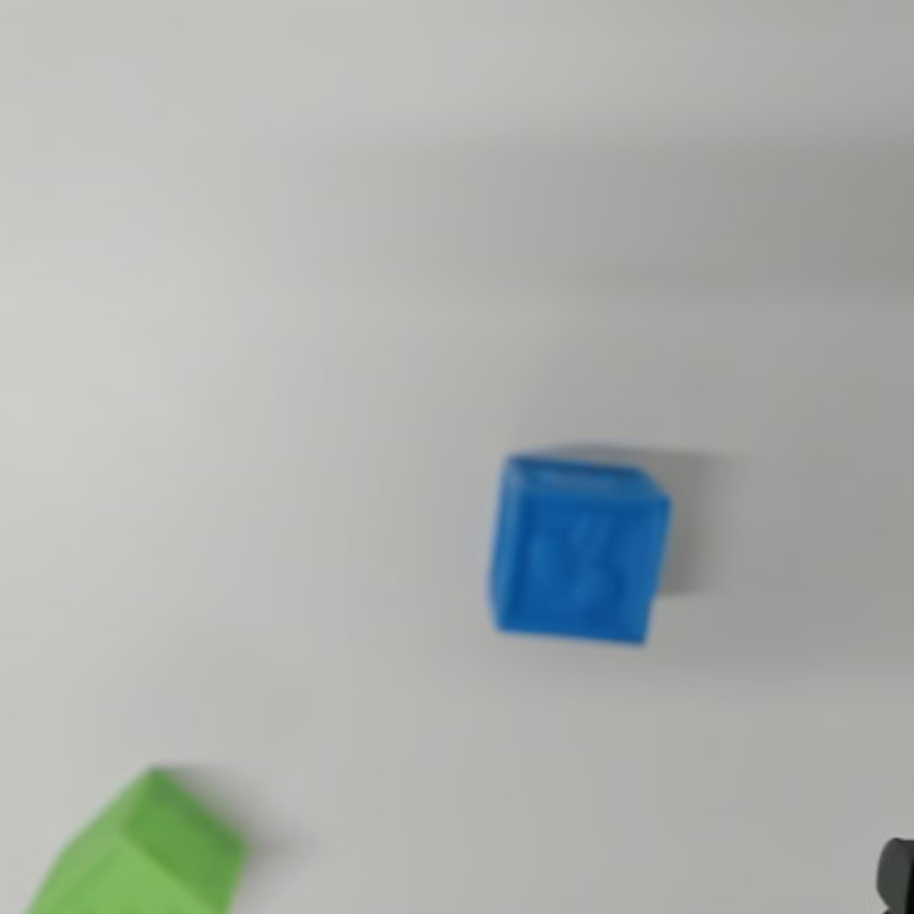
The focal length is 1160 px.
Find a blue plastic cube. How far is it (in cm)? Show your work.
Position in the image: (579, 549)
Endpoints: (496, 540), (661, 560)
Span in pixels = sqrt((661 - 496)**2 + (560 - 540)**2) = 166 px
Real span ~ 5.8 cm
Depth = focal length * real span / span in pixels = 1160 * 5.8 / 166 = 40.5 cm
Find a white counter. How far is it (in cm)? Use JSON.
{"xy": [141, 279], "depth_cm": 42.6}
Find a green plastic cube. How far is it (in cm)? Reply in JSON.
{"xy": [136, 889], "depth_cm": 43.2}
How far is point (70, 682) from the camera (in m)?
0.47
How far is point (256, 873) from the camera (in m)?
0.49
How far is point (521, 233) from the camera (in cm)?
42.4
